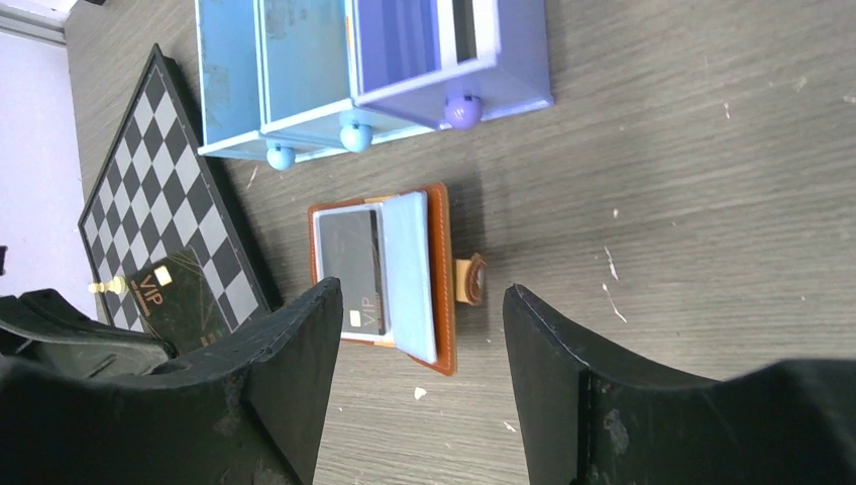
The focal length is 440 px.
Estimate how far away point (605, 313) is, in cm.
22.2
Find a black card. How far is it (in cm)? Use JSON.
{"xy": [348, 241], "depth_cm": 30.4}
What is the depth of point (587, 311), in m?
0.227
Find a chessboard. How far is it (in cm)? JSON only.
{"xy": [162, 209], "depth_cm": 44.9}
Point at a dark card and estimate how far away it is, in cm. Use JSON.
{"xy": [168, 287], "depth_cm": 28.0}
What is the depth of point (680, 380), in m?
0.072
